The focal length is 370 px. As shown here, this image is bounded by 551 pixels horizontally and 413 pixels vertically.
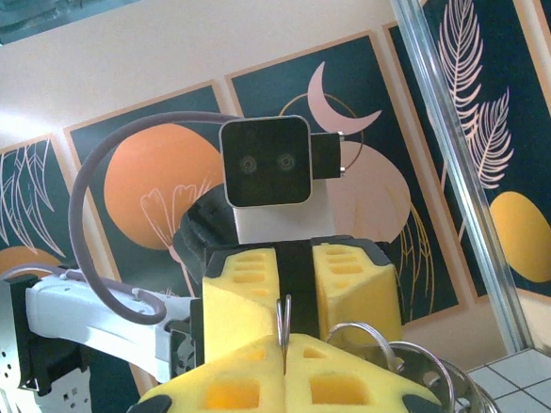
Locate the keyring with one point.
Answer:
(283, 319)

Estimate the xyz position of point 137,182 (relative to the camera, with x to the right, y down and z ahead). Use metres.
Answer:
(-0.283, -0.050, 0.769)

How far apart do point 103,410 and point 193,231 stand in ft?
2.34

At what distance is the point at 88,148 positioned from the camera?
30.13 inches

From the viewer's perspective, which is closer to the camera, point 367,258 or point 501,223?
point 367,258

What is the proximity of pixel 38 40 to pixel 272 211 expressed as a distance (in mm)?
820

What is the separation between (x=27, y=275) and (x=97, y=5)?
282.4 cm

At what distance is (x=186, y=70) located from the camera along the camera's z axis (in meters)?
0.78

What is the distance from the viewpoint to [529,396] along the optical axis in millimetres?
594

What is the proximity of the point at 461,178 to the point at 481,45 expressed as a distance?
0.846 feet

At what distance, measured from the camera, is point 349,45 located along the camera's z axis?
0.79 m

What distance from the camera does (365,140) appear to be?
2.602 ft

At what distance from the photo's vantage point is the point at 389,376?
6.8 centimetres

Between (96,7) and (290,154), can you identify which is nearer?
(290,154)

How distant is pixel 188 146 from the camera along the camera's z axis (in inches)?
30.51

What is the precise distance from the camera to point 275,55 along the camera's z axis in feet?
2.58

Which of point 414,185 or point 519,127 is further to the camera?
point 414,185

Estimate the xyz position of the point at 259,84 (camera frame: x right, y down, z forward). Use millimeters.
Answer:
(-33, -255, 784)
